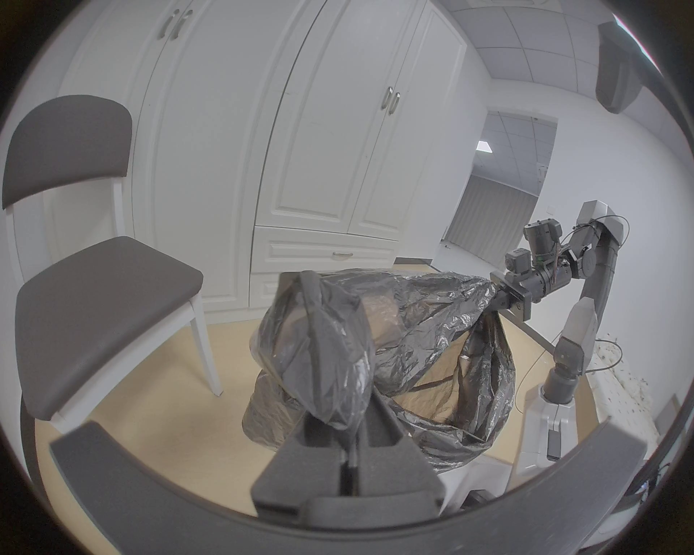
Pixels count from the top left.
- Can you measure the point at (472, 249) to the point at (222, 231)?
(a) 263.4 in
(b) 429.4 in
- a
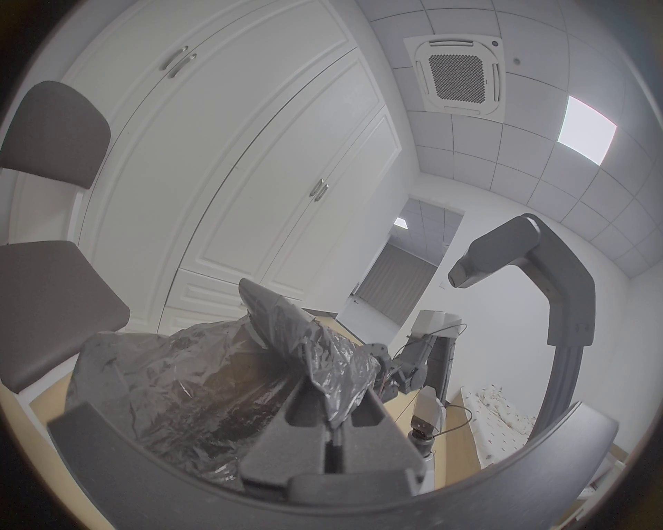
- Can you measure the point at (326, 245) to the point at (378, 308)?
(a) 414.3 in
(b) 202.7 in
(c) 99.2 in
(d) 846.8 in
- b
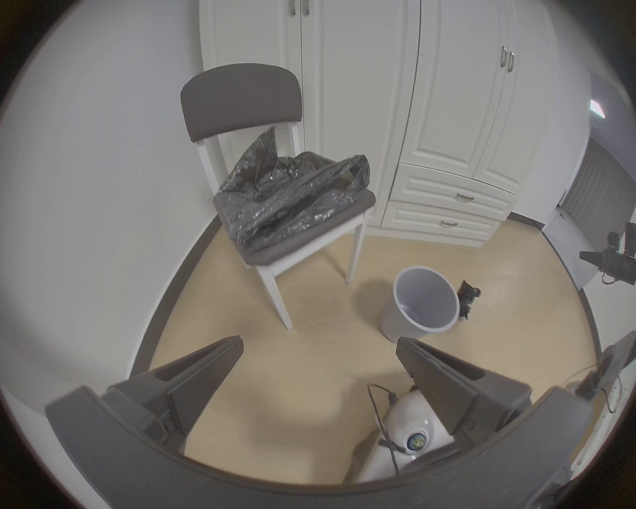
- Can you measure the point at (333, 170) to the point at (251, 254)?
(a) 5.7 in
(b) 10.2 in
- b
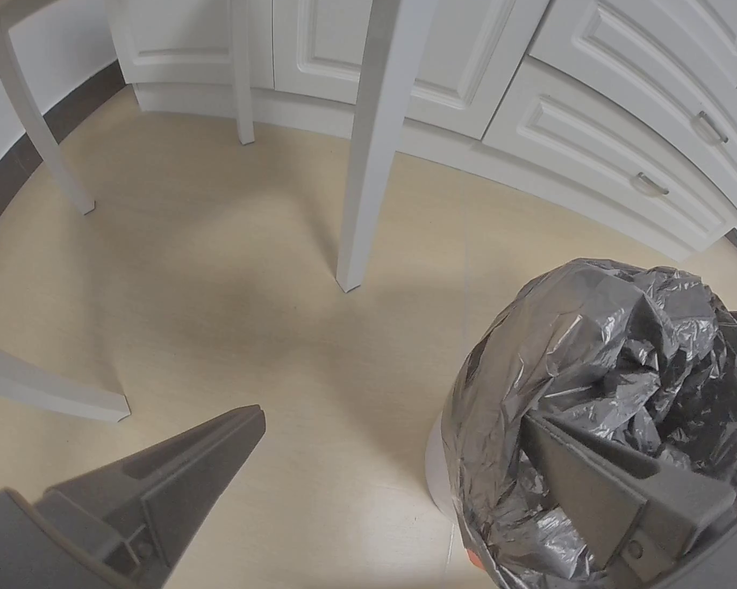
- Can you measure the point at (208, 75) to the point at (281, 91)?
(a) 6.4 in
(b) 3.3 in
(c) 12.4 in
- a
